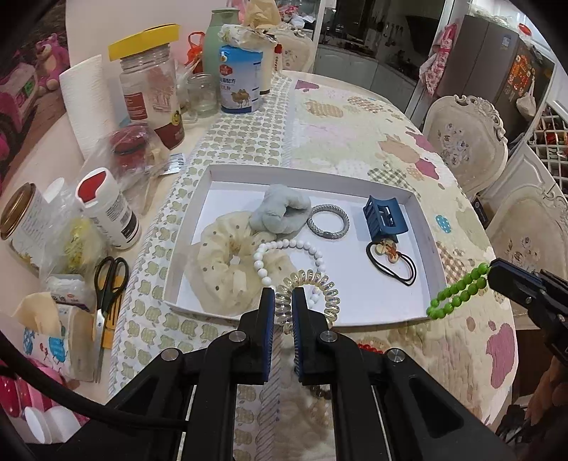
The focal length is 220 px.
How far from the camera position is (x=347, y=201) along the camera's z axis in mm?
326

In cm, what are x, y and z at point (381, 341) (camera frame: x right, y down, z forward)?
(11.4, 12.1, 21.7)

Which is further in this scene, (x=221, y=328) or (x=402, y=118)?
(x=402, y=118)

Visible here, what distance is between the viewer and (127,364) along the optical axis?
0.164m

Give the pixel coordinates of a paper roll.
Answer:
[85,103]

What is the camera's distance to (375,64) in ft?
7.293

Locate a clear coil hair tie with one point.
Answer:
(315, 294)

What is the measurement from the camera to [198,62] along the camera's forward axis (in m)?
0.431

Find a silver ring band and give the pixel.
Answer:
(328, 220)

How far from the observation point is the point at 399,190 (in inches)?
12.59

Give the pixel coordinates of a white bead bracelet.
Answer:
(284,255)

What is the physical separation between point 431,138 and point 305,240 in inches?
37.98

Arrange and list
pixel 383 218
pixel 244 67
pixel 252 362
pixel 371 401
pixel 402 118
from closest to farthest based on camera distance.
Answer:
1. pixel 371 401
2. pixel 252 362
3. pixel 383 218
4. pixel 244 67
5. pixel 402 118

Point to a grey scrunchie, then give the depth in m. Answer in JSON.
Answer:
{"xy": [280, 212], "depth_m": 0.229}

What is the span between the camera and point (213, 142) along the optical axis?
0.384 m

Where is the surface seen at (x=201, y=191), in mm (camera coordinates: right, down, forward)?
(-114, -65, 283)

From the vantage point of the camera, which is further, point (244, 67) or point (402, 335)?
point (244, 67)

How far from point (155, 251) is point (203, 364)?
232mm

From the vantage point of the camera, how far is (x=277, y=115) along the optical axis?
0.465 metres

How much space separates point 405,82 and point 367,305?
270.7 centimetres

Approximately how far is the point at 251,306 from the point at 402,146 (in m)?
0.526

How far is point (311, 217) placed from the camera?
293mm

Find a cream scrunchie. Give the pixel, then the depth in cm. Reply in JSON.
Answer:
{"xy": [227, 262], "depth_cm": 21.8}
